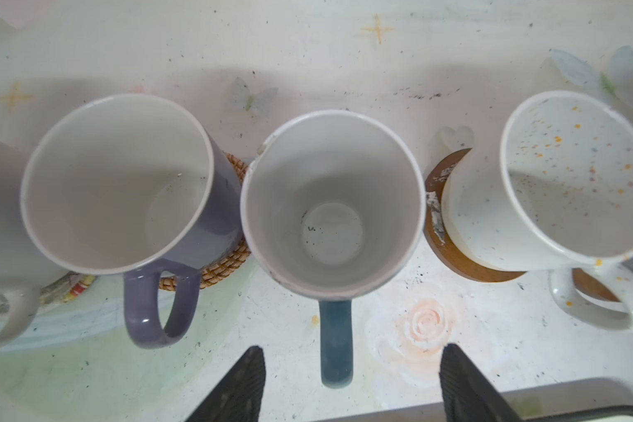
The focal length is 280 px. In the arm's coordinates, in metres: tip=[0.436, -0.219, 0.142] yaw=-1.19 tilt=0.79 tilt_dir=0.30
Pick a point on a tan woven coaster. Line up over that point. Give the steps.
Tan woven coaster: pixel (225, 266)
Where the gripper would land: (345, 349)
Gap right in the picture ~ -0.086 m
Gap up in the picture ~ 0.043 m
Picture right, in the arm's axes = (cos(yaw), sin(yaw)) = (cos(-1.19), sin(-1.19)) = (0.372, -0.928)
Picture up, in the arm's axes = (-sin(yaw), cos(yaw)) = (0.928, 0.372)
Move = gap right * picture right + gap up * picture up = -0.086 * (0.372, -0.928) + 0.043 * (0.928, 0.372) = (0.008, 0.096) m
New position = tip + move = (0.436, -0.219) + (0.008, 0.096) = (0.444, -0.123) m
Distance to move = sqrt(0.008**2 + 0.096**2) = 0.096 m
Lined up before moving (within 0.02 m)? 0.096 >= 0.02, so no
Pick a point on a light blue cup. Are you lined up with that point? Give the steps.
Light blue cup: pixel (332, 205)
Where the gripper would land: (345, 349)
Gap right in the picture ~ -0.006 m
Gap up in the picture ~ 0.090 m
Picture right, in the arm's axes = (cos(yaw), sin(yaw)) = (cos(-1.19), sin(-1.19)) = (0.372, -0.928)
Picture up, in the arm's axes = (-sin(yaw), cos(yaw)) = (0.928, 0.372)
Move = gap right * picture right + gap up * picture up = -0.006 * (0.372, -0.928) + 0.090 * (0.928, 0.372) = (0.081, 0.039) m
New position = tip + move = (0.436, -0.219) + (0.081, 0.039) = (0.517, -0.180) m
Distance to move = sqrt(0.081**2 + 0.039**2) = 0.090 m
Lined up (within 0.02 m)? 0.090 >= 0.02, so no
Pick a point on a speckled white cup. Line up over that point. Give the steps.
Speckled white cup: pixel (577, 180)
Where the gripper would land: (345, 349)
Gap right in the picture ~ 0.158 m
Gap up in the picture ~ 0.091 m
Picture right, in the arm's axes = (cos(yaw), sin(yaw)) = (cos(-1.19), sin(-1.19)) = (0.372, -0.928)
Picture up, in the arm's axes = (-sin(yaw), cos(yaw)) = (0.928, 0.372)
Move = gap right * picture right + gap up * picture up = 0.158 * (0.372, -0.928) + 0.091 * (0.928, 0.372) = (0.143, -0.113) m
New position = tip + move = (0.436, -0.219) + (0.143, -0.113) = (0.579, -0.332) m
Distance to move = sqrt(0.143**2 + (-0.113)**2) = 0.182 m
Lined up before moving (within 0.02 m)? 0.182 >= 0.02, so no
